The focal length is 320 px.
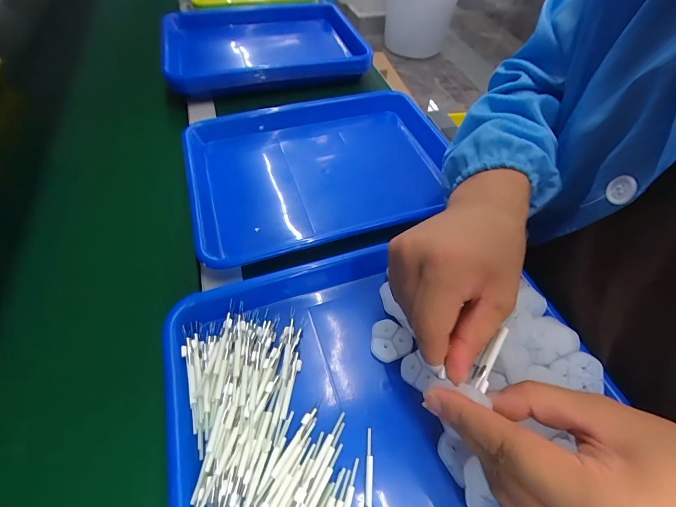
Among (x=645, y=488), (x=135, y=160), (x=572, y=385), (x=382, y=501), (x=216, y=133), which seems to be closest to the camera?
(x=645, y=488)

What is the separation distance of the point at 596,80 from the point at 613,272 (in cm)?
14.3

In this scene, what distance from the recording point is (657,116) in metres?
0.194

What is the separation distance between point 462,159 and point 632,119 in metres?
0.109

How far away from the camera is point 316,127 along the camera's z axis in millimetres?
474

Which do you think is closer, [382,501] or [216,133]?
[382,501]

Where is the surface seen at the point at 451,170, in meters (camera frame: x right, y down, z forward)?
(0.105, -0.077, 0.295)

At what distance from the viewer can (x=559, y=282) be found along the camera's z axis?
0.954ft

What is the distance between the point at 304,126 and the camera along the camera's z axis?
470 millimetres

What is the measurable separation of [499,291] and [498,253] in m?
0.024

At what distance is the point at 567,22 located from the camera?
27.4cm

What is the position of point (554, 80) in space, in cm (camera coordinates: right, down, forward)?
(19.7, -15.7, 28.9)

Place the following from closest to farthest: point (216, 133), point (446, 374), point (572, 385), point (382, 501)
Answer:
1. point (446, 374)
2. point (382, 501)
3. point (572, 385)
4. point (216, 133)

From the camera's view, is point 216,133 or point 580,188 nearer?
point 580,188

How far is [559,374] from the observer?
0.849ft

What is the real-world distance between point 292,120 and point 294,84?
10.1 cm

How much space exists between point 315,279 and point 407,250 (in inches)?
4.97

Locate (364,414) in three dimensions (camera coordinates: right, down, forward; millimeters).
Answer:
(22, 130, 257)

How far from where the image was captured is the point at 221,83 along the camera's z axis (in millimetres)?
480

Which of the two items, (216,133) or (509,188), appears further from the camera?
(216,133)

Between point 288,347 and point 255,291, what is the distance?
0.196 feet

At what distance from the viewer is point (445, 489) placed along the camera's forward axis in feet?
0.760

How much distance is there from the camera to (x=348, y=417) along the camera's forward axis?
0.254 meters
